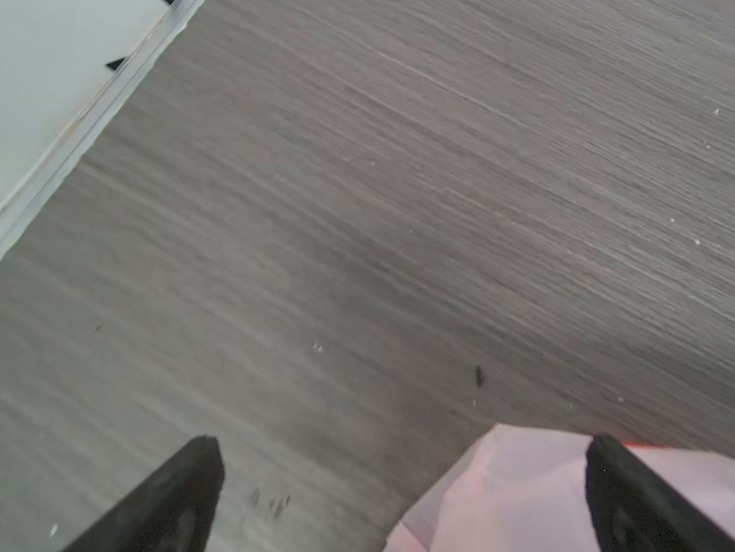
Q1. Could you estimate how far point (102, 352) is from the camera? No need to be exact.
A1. About 7 inches.

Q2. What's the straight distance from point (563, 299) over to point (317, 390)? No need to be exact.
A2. About 5 inches.

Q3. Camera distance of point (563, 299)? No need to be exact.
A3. About 7 inches.

